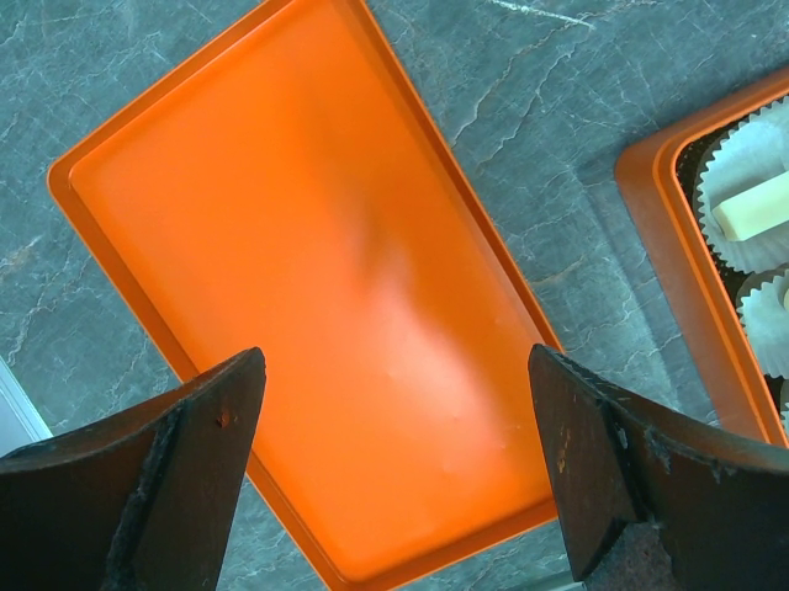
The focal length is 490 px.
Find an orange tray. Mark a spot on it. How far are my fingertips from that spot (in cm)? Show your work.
Where the fingertips would meet: at (396, 358), depth ~ 14.9 cm
Orange tray: at (277, 202), depth ~ 27.0 cm
Ahead = object depth - fingertip depth = 27.0 - 14.9 = 12.1 cm
Right of the fingertips ~ -6.7 cm
Down from the fingertips ~ -7.2 cm
Distance = sqrt(ahead**2 + right**2 + down**2) = sqrt(12.1**2 + (-6.7)**2 + (-7.2)**2) = 15.6 cm
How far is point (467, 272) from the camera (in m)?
0.268
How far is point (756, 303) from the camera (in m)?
0.230
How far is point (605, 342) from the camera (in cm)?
27.0
